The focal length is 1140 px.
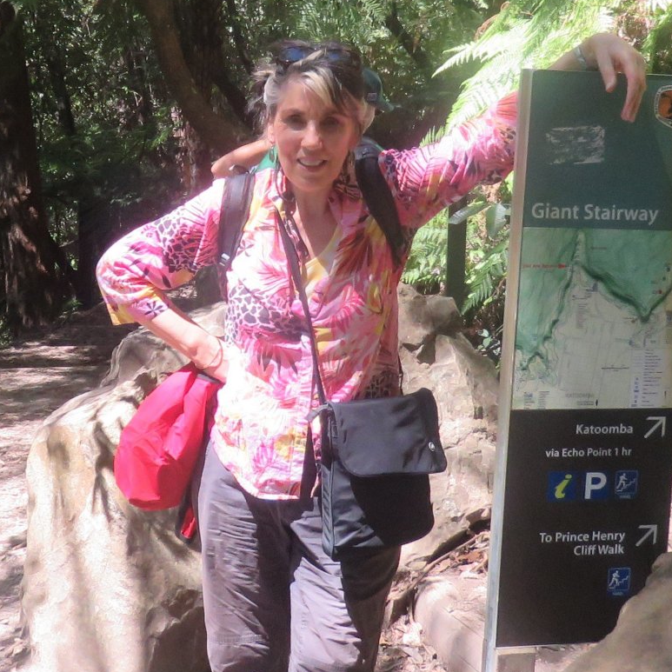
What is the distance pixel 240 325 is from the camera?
249 cm

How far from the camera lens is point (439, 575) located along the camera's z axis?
4.02 metres

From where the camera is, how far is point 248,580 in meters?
2.56

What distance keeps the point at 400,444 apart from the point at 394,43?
4.98 m

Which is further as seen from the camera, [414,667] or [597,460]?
[414,667]

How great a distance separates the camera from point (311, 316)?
7.96ft

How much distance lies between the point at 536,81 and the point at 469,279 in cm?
289

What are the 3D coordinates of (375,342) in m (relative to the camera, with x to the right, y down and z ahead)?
(0.08, 0.01, 2.49)

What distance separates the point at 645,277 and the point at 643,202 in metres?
0.15

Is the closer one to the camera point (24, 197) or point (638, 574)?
point (638, 574)

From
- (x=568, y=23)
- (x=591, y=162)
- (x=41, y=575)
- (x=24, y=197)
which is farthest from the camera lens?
(x=24, y=197)

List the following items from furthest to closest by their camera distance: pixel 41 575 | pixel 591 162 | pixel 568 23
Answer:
1. pixel 568 23
2. pixel 41 575
3. pixel 591 162

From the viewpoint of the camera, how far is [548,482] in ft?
7.88

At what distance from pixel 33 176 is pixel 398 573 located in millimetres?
7206

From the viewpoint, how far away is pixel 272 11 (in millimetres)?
7958

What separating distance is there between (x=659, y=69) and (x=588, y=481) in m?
2.83

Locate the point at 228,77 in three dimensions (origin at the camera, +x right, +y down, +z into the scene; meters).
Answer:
(-0.85, -2.05, 8.93)

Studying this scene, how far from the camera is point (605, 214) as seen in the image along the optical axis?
2332 mm

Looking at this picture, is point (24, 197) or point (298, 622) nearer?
point (298, 622)

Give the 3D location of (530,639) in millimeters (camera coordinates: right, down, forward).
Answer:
(394, 619, 2460)

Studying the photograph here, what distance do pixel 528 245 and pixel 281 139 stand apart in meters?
0.55

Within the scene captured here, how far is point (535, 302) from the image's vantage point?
2.33 meters

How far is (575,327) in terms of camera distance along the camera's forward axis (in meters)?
2.36
